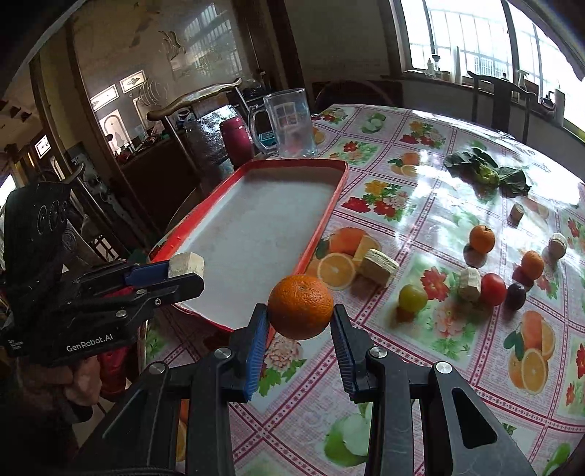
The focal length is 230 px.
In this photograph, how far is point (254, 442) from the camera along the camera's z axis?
0.430 feet

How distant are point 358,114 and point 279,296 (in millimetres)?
544

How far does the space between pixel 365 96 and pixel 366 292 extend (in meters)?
1.759

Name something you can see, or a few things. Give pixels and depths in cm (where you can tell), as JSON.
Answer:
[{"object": "tomato", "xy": [494, 289]}, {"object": "yellow-green fruit", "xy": [412, 297], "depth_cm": 17.4}, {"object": "beige block", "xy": [380, 266], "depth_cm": 19.8}, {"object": "dark plum", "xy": [516, 295]}]

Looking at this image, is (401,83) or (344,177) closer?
(344,177)

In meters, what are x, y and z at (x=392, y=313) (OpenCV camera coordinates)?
(0.087, 0.056, 0.189)

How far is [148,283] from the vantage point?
6.36 inches

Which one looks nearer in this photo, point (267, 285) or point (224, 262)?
point (267, 285)

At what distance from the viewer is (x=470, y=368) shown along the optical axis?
13.0 cm

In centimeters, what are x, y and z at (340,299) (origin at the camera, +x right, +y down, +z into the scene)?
(4.0, 4.6, 21.1)

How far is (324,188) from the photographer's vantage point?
34.4 centimetres

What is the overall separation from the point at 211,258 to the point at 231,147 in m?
0.389

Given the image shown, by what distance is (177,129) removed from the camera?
1.036 meters

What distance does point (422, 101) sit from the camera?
44.28 inches

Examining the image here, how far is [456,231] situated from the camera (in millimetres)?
233

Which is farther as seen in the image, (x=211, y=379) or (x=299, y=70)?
(x=299, y=70)

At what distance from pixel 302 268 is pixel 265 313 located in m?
0.113

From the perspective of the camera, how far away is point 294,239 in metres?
0.278
